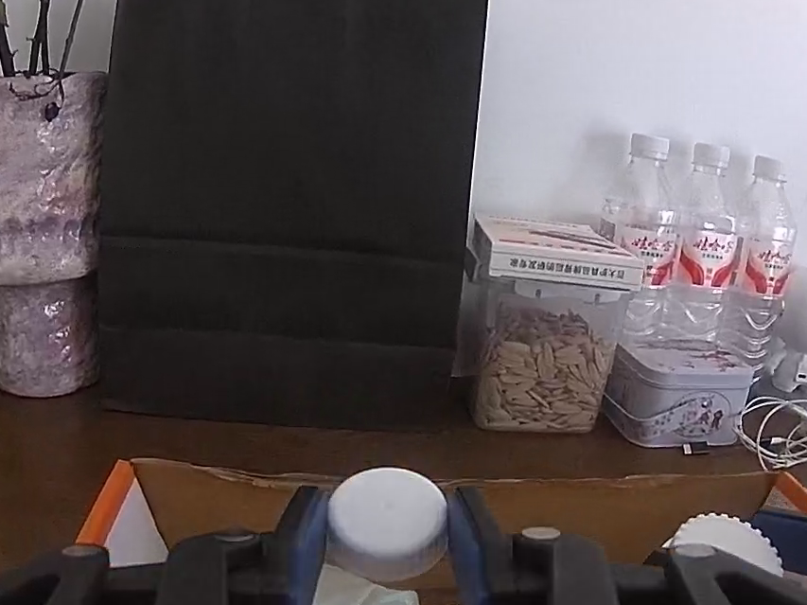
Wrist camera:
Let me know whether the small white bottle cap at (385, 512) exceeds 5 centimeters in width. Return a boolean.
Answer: False
